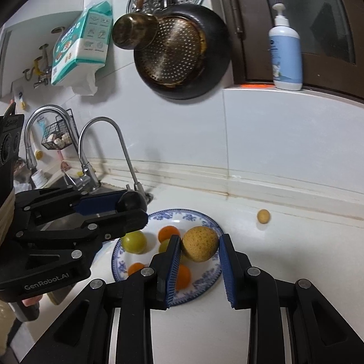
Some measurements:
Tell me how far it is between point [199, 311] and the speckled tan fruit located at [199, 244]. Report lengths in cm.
approximately 16.8 centimeters
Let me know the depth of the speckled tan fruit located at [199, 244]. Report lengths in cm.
approximately 11.0 centimeters
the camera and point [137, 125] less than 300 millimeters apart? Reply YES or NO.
NO
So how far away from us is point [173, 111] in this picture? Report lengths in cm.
approximately 38.0 centimeters
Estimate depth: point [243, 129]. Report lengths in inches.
approximately 12.6 inches
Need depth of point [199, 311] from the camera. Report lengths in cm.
approximately 19.7 centimeters
